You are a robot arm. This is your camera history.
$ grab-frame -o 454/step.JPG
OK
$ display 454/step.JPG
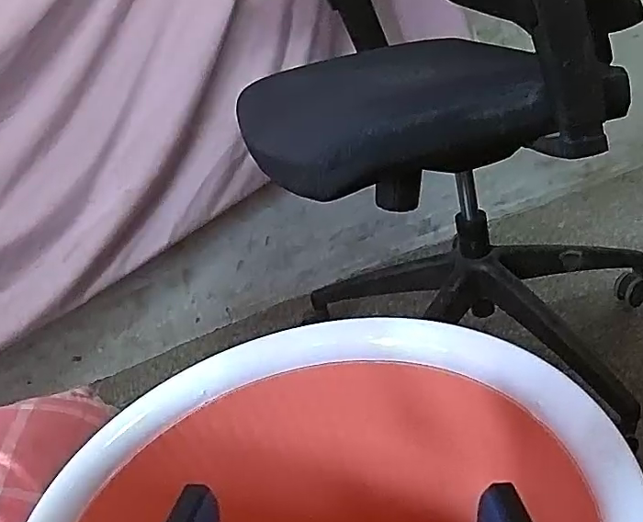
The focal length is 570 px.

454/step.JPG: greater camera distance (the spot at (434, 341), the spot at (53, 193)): The spot at (53, 193).
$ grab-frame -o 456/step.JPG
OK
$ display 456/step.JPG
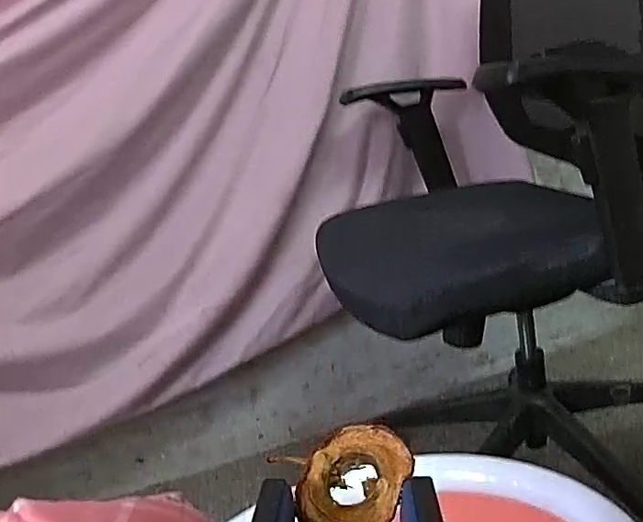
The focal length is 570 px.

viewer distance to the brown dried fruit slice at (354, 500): 108 millimetres.
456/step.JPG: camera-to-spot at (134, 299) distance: 1025 millimetres.
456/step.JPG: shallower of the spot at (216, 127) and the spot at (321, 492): The spot at (321, 492).
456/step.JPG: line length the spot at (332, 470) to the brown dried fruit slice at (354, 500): 9 millimetres.
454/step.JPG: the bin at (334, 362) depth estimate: 287 millimetres.
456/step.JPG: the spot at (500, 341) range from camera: 1270 millimetres.
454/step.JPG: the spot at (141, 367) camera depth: 1187 millimetres.
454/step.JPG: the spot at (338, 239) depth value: 1220 millimetres.
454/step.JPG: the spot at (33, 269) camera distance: 967 millimetres.
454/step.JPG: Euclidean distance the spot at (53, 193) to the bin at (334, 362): 826 millimetres.
